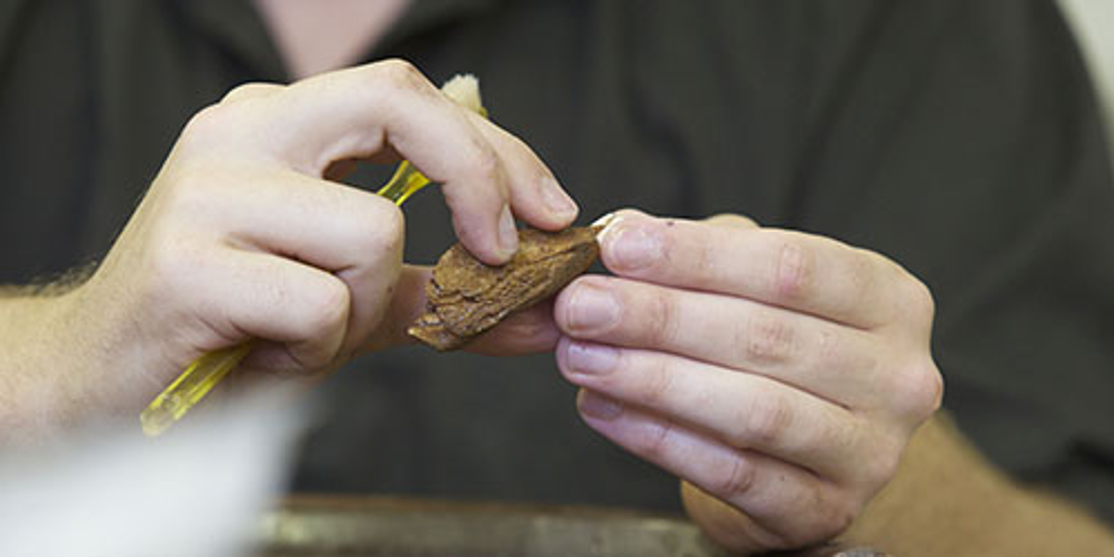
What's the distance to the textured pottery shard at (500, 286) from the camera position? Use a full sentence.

Relative to the camera, the textured pottery shard at (500, 286) sits at a depth of 45 cm.

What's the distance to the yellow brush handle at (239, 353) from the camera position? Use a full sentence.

Relative to the camera, the yellow brush handle at (239, 353) sits at a depth of 46 cm.

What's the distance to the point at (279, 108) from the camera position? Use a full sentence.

Relative to the camera, the point at (279, 108) sits at a depth of 44 cm.

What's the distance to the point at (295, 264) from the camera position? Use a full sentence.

Relative to the camera, the point at (295, 264) sits at a depth of 44 cm.

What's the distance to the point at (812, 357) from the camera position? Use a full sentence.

Relative to the camera, the point at (812, 357) sits at a depth of 49 cm.

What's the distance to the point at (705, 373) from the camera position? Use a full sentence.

Relative to the camera, the point at (705, 373) sits at a depth of 48 cm.

